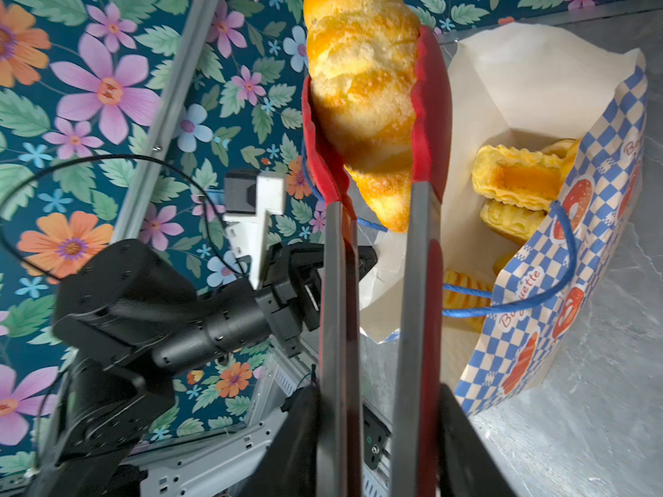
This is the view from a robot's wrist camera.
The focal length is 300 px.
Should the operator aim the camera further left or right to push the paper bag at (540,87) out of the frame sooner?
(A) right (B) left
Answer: B
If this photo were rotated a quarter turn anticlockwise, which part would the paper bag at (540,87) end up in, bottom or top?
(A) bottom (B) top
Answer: B
